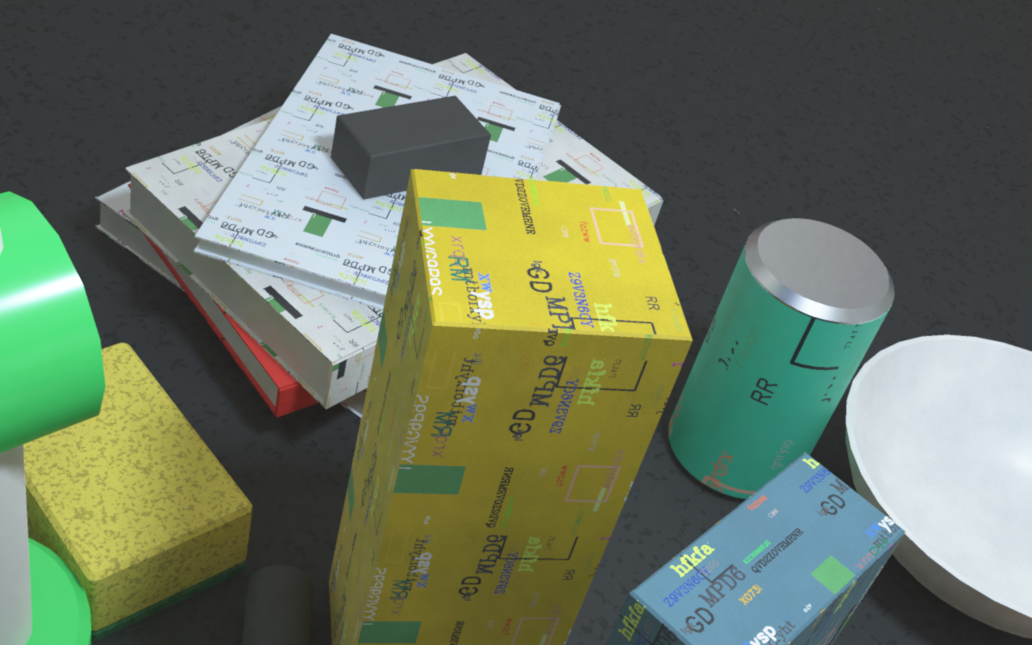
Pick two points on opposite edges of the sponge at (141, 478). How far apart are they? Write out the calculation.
Physical size ≈ 7.1 cm
Edges: (37, 542), (202, 441)
Size in pixels = √((202 - 37)² + (542 - 441)²) = 193 px
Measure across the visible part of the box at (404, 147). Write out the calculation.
Physical size ≈ 7.4 cm
Edges: (333, 160), (490, 133)
Size in pixels = √((490 - 333)² + (160 - 133)²) = 159 px
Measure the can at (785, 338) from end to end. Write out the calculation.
Physical size ≈ 13.2 cm
Edges: (711, 489), (840, 229)
Size in pixels = √((840 - 711)² + (489 - 229)²) = 290 px
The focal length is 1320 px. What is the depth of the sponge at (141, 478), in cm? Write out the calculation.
Depth = focal length × physical size / size in pixels = 1320 × 7.1 / 193 = 48.6 cm
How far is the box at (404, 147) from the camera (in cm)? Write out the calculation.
Depth = focal length × physical size / size in pixels = 1320 × 7.4 / 159 = 61.4 cm
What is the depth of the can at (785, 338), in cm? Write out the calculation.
Depth = focal length × physical size / size in pixels = 1320 × 13.2 / 290 = 60.1 cm
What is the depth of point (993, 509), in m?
0.641
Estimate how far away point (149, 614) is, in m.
0.502
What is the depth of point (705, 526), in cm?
59.9
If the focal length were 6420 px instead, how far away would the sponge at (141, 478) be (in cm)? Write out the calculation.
Depth = focal length × physical size / size in pixels = 6420 × 7.1 / 193 = 236.2 cm
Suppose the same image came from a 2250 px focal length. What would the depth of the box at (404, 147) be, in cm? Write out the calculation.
Depth = focal length × physical size / size in pixels = 2250 × 7.4 / 159 = 104.7 cm
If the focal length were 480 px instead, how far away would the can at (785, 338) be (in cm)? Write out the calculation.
Depth = focal length × physical size / size in pixels = 480 × 13.2 / 290 = 21.8 cm
